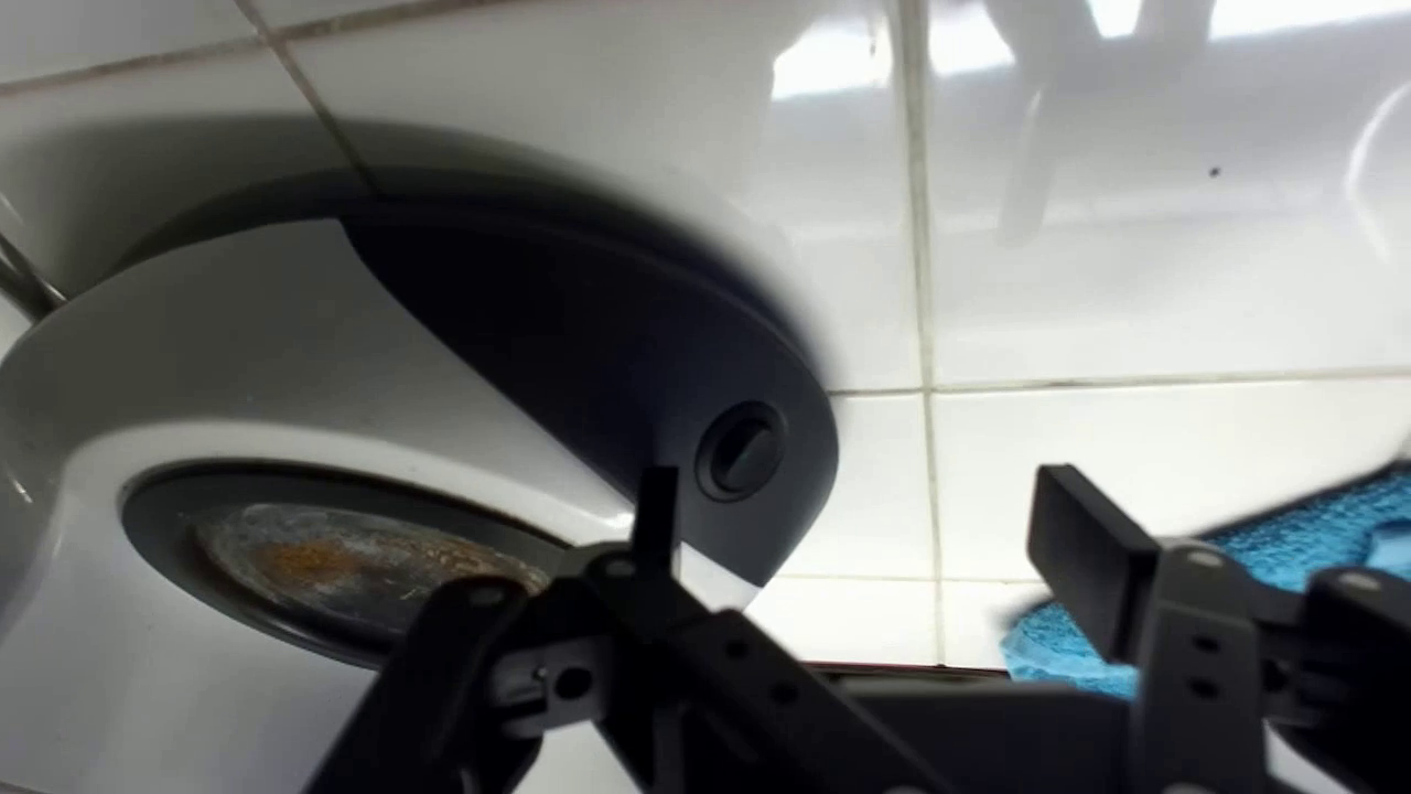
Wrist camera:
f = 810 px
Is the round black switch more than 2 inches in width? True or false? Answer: False
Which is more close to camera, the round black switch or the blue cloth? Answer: round black switch
